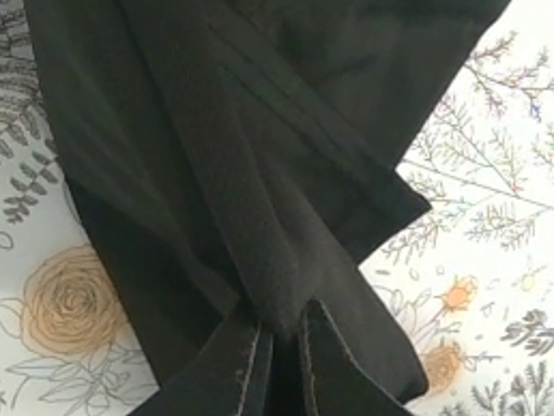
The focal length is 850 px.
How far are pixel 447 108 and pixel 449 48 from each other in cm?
2.5

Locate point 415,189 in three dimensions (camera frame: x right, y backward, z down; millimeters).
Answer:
(57, -347, -7)

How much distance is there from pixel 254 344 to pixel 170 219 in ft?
0.501

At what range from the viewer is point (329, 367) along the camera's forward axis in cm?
10.8

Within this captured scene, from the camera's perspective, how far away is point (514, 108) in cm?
36.5

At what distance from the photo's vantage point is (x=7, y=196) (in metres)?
0.253

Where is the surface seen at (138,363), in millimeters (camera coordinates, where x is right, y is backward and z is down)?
(-49, -299, 55)

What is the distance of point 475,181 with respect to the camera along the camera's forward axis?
14.42 inches

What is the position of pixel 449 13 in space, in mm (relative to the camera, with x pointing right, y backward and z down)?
(67, -326, -75)

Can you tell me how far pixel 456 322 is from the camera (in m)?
0.390

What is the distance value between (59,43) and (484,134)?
0.624 ft

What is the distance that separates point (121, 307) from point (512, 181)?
7.49 inches

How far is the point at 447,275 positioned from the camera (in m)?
0.376

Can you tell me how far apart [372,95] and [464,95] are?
1.99 inches

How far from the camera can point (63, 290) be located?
0.273 meters

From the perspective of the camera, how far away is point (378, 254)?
348 mm

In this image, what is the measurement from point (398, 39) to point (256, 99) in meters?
0.068

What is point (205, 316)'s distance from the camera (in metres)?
0.284
